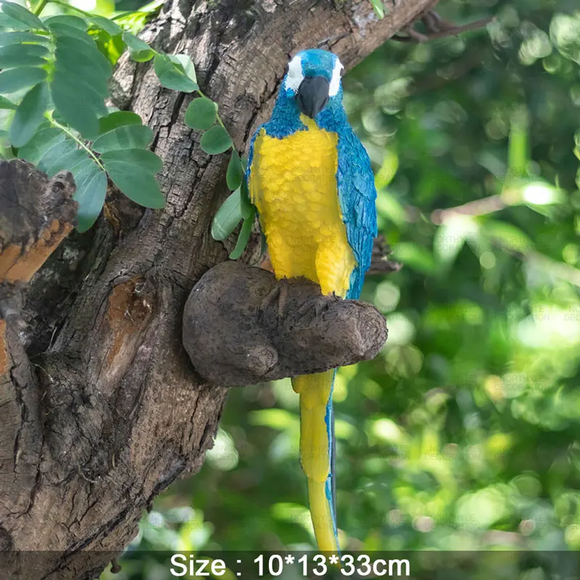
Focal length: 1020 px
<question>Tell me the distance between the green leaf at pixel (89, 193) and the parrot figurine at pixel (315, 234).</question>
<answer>Just about 15.5 cm.</answer>
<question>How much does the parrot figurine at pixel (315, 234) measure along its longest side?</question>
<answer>I'd say 33.5 cm.</answer>
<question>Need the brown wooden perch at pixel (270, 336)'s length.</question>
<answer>It comes to about 12.8 cm.</answer>
